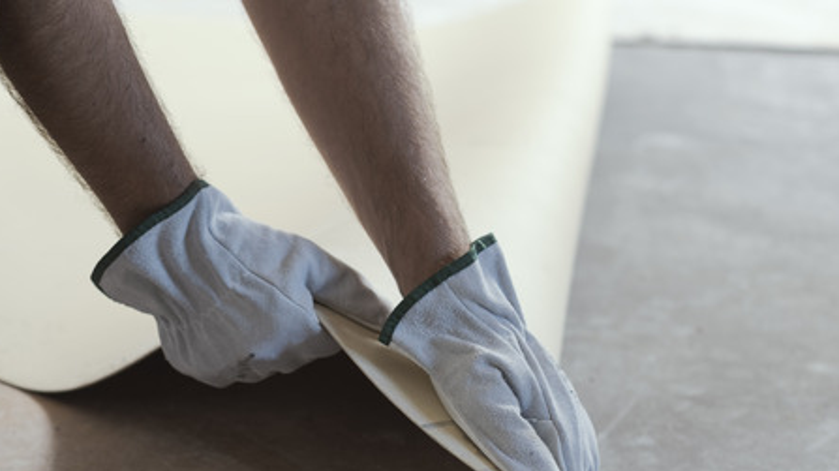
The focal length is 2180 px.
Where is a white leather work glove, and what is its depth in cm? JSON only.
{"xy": [502, 385], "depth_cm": 145.5}
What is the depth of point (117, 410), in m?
1.758
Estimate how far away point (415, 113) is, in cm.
153.7
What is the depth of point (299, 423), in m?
1.736
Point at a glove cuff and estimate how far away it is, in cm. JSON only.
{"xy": [434, 284], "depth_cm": 148.5}
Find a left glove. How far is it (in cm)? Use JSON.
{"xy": [231, 289], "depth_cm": 150.9}
